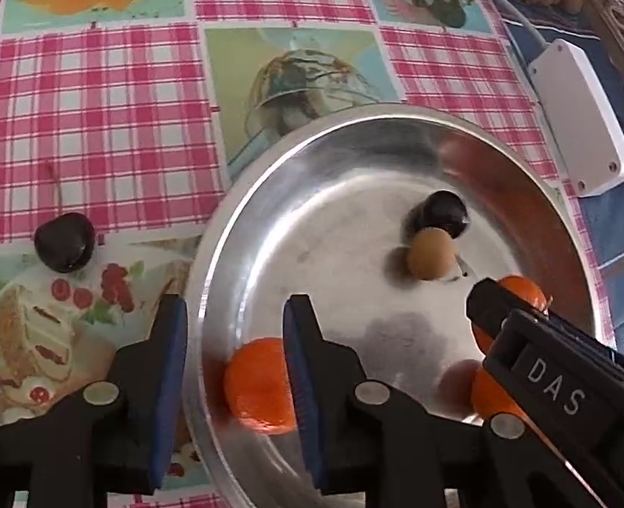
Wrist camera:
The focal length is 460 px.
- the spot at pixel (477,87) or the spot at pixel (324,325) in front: The spot at pixel (324,325)
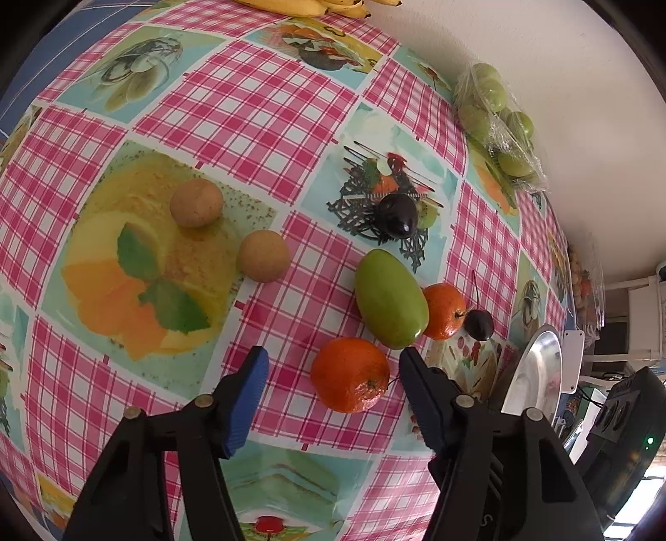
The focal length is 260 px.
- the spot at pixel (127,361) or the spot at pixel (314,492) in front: The spot at pixel (127,361)
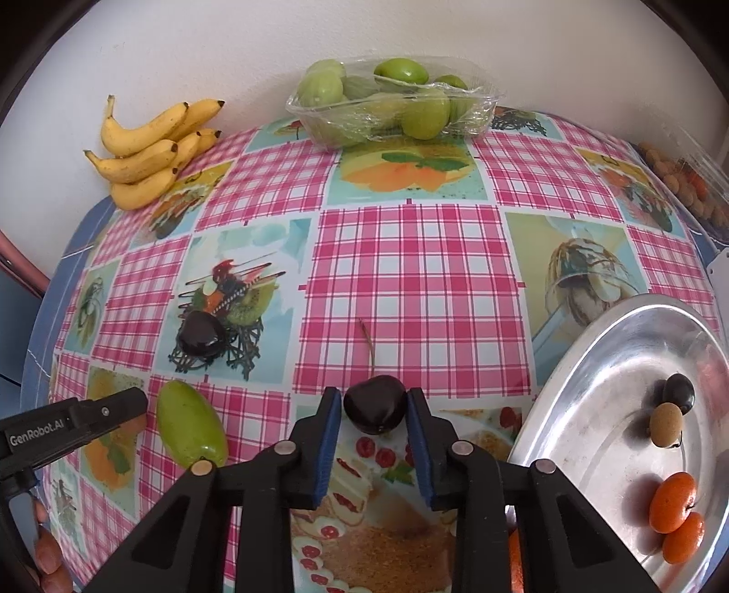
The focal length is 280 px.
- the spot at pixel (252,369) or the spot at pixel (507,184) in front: The spot at pixel (252,369)
